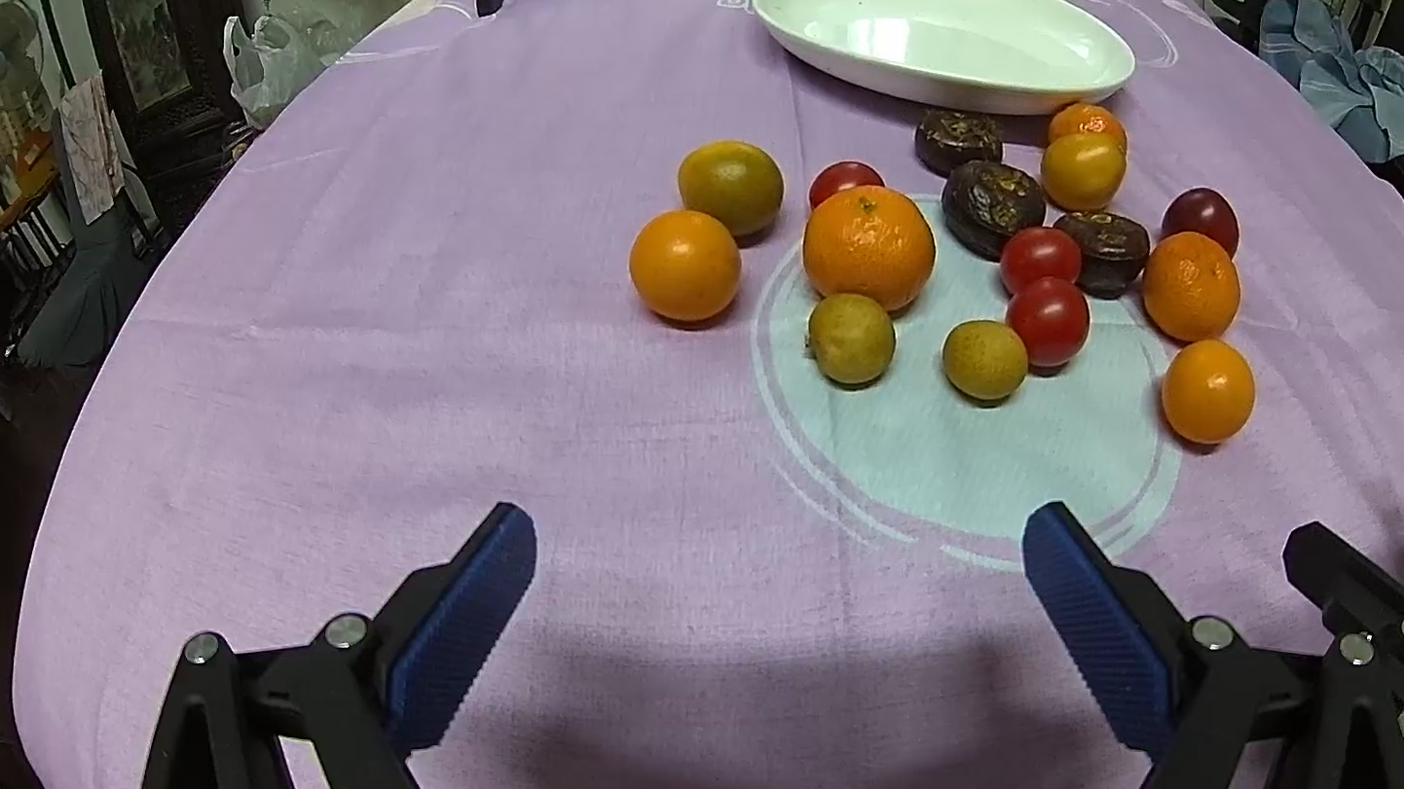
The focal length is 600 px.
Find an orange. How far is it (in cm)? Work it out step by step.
Pixel: (866, 237)
Edges: (805, 231), (934, 260)
Span in the image = √((934 - 805)² + (260 - 231)²) = 132 px
Real span ≈ 4.4 cm
Depth = focal length × real span / span in the image = 600 × 4.4 / 132 = 20.0 cm
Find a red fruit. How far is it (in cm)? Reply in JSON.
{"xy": [1039, 251], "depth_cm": 20.3}
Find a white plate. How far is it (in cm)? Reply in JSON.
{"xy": [942, 36], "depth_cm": 37.3}
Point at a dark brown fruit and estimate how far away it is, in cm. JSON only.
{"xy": [990, 198], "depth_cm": 22.3}
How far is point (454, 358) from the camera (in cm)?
19.7
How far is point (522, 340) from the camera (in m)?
0.203
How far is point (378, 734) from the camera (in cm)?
4.6
